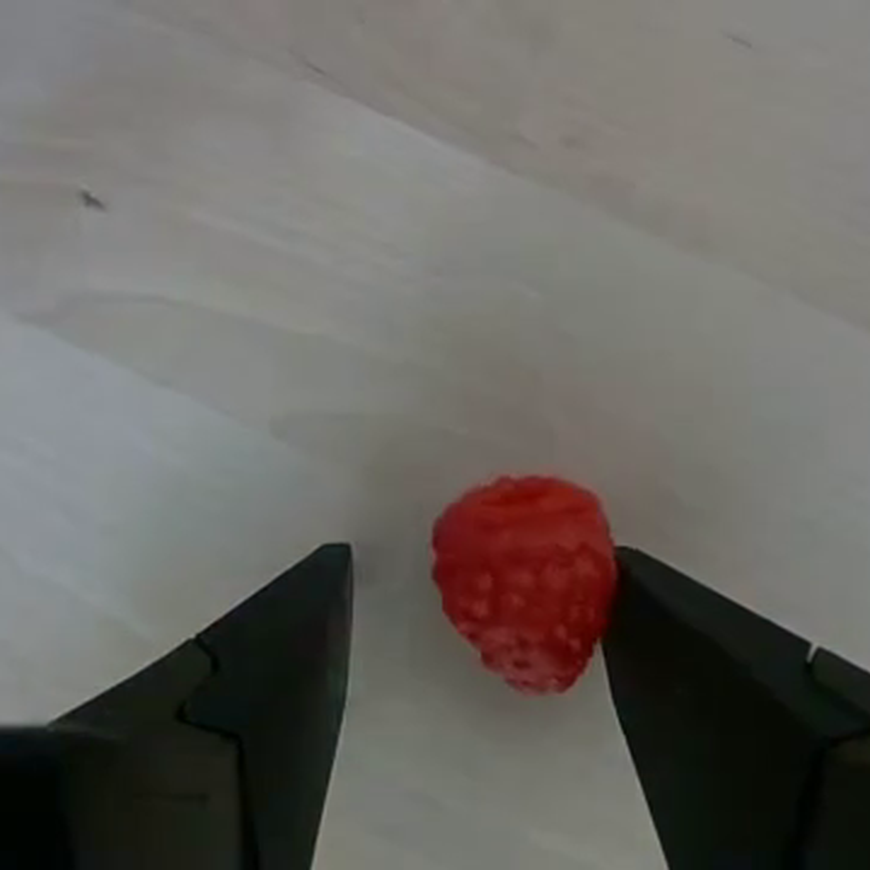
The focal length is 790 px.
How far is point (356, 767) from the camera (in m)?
0.115
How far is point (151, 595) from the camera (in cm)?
11.6
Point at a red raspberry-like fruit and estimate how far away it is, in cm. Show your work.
Position in the image: (525, 581)
Opposite edges: (523, 477), (523, 689)
Apparent size = 689 - 477 = 212 px
Actual size ≈ 2.7 cm
Depth = focal length · actual size / apparent size = 790 · 2.7 / 212 = 10.1 cm
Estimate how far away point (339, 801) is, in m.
0.116
